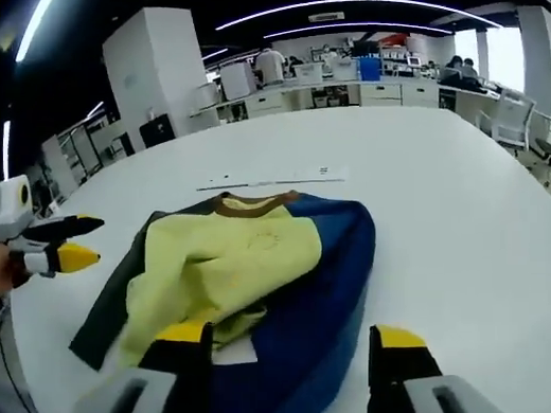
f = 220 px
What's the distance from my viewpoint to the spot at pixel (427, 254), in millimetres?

Approx. 188 mm

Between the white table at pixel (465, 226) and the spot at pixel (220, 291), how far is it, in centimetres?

Approx. 28.0 cm

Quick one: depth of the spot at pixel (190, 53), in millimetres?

Approx. 2440 mm

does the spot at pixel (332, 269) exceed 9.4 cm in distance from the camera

Yes

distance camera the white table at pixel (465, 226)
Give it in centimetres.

Approx. 19.9 cm

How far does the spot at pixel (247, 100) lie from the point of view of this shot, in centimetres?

Approx. 208.7 cm

